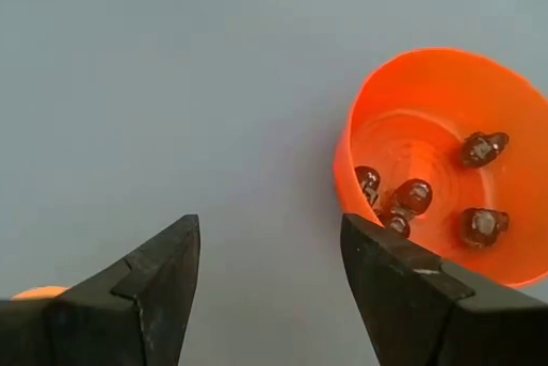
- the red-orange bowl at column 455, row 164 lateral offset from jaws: right by 11.6 cm
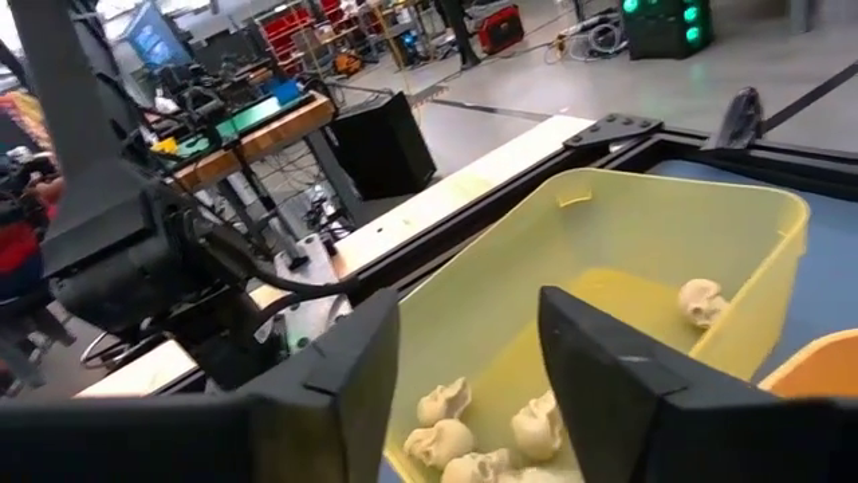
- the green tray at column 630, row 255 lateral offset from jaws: right by 11.2 cm
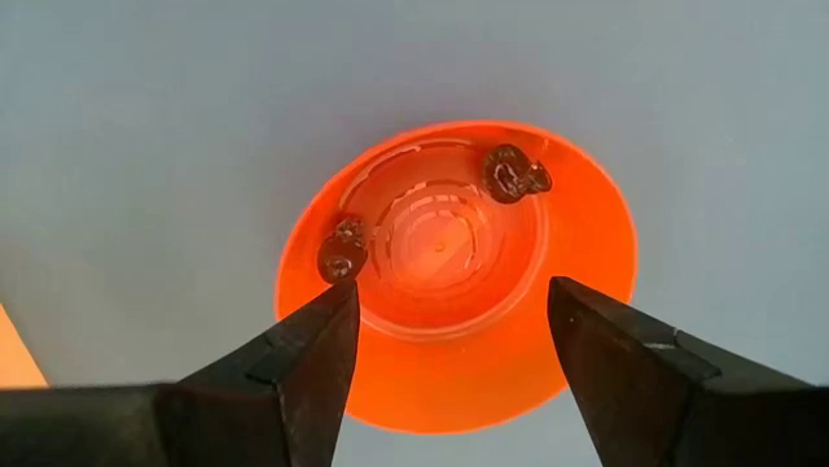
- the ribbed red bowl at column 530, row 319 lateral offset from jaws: right by 4.0 cm
